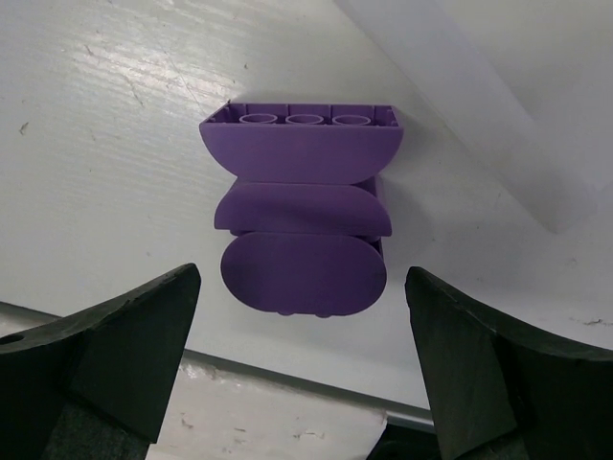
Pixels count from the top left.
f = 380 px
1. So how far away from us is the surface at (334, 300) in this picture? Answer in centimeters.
Roughly 14.6cm
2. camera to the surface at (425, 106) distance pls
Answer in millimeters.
Roughly 138mm
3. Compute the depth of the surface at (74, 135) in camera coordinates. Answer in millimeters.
Roughly 155mm
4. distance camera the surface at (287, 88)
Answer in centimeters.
Roughly 13.9cm
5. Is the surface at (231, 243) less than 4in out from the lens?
Nope
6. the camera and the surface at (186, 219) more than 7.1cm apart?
Yep
